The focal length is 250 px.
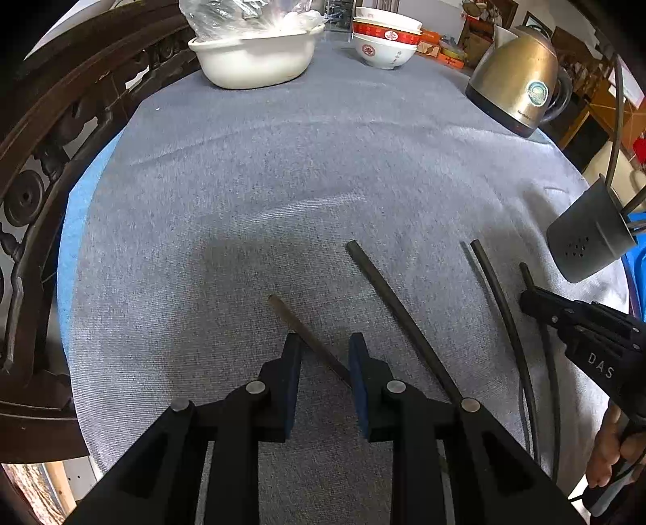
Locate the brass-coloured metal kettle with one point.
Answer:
(521, 77)

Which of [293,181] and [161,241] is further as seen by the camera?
[293,181]

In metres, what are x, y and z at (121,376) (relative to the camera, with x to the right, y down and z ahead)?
(-0.124, 0.061, 0.106)

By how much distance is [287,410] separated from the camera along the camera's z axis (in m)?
0.072

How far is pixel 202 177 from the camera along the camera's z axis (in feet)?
0.562

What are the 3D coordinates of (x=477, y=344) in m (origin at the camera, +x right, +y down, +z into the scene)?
(0.101, 0.044, 0.135)

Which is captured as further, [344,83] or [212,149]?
[344,83]

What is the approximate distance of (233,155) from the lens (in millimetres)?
183

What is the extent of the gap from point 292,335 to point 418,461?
0.084 m

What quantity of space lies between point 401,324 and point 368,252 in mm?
49

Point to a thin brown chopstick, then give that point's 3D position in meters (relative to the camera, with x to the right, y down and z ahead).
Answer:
[299, 323], at (-0.013, 0.025, 0.134)

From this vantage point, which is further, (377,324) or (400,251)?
(400,251)

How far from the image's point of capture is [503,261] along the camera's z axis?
0.163 meters

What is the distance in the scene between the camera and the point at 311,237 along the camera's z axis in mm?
156

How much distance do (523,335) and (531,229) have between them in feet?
0.389

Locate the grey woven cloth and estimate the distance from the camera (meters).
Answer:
[282, 169], 0.179 meters

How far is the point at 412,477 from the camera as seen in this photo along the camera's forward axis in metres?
0.041

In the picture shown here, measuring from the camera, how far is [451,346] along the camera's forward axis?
0.133 meters

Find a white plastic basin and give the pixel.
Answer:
(254, 56)

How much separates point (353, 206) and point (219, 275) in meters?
0.101

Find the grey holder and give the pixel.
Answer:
[585, 237]

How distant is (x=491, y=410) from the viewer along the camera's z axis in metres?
0.115
